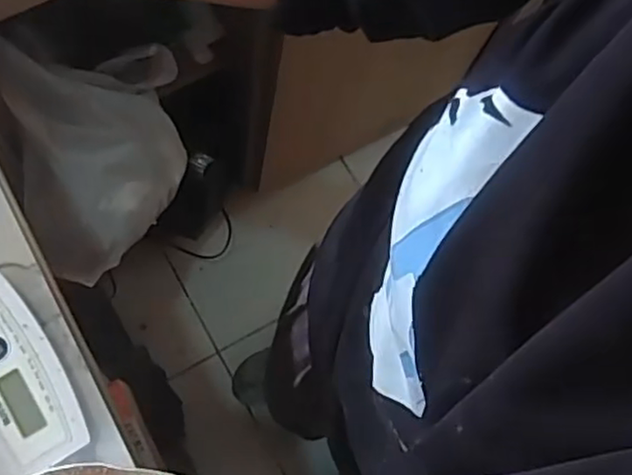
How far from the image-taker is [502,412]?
18.1 cm

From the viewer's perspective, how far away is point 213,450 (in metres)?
1.155

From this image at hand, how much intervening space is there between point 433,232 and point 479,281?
40 millimetres

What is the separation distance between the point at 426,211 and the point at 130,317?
40.95 inches

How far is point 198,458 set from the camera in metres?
1.141

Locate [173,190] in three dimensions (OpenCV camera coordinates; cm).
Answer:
(-18.1, -5.7, 81.9)

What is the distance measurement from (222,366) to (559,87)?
1.096 m

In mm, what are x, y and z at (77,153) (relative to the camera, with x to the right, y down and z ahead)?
(-240, -83, 646)

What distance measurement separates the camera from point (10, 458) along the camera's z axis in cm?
35.0

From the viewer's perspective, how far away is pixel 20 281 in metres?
0.399

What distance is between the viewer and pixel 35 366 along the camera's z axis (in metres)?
0.368

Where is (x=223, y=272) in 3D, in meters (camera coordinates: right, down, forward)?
(-0.186, 0.070, 1.285)

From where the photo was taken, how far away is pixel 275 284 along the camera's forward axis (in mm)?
1304

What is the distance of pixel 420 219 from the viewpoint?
0.743ft

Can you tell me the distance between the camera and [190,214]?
118.6 cm
